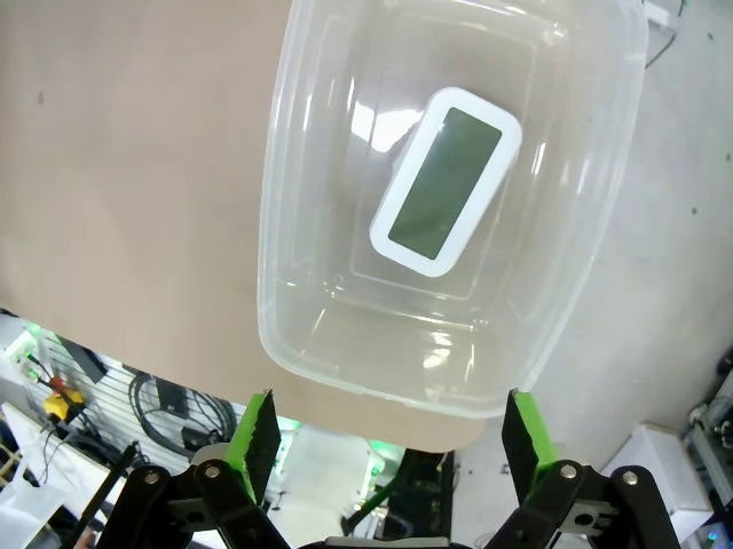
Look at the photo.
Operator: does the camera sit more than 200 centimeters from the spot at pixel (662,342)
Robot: nope
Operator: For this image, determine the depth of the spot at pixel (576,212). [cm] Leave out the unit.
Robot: 27.6
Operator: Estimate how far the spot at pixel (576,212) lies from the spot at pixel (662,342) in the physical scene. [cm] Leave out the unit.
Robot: 143.8
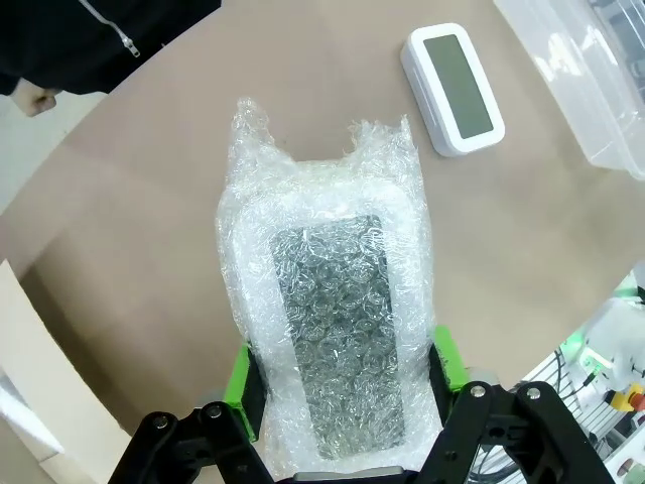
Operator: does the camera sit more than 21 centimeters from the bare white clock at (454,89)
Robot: yep
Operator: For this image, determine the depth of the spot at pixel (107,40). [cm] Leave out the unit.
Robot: 32.9
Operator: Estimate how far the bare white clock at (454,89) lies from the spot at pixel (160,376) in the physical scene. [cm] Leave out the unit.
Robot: 46.3
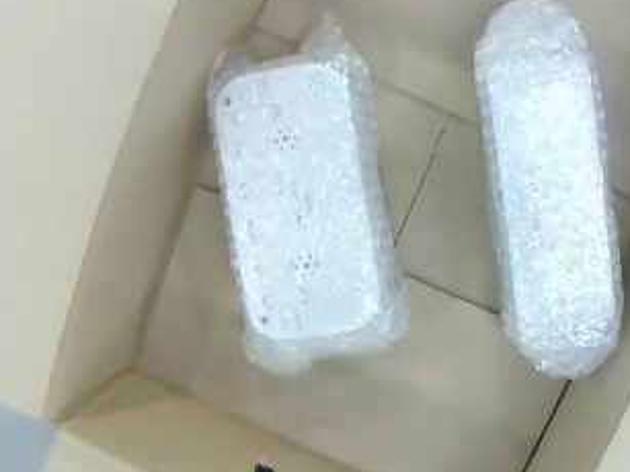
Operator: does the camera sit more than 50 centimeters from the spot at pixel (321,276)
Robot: nope
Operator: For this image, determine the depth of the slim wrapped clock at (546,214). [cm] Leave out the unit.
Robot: 32.4
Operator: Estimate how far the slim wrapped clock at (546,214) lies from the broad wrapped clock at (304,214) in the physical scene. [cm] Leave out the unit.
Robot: 11.8
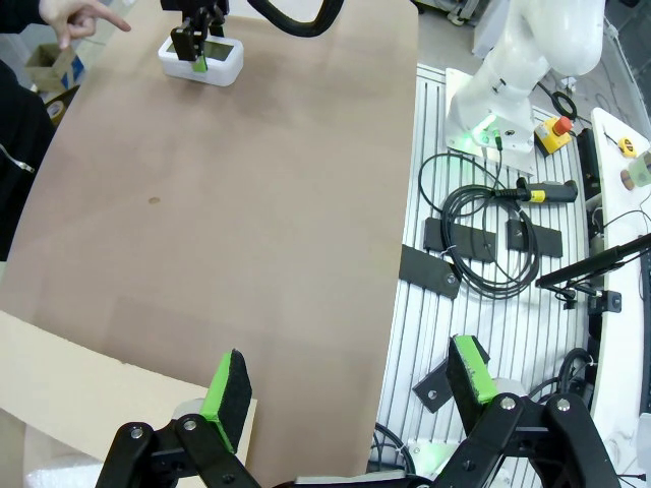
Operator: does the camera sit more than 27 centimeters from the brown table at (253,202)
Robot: yep
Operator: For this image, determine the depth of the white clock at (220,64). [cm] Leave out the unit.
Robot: 50.1
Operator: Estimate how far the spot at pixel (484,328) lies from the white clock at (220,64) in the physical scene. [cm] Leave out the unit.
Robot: 65.3
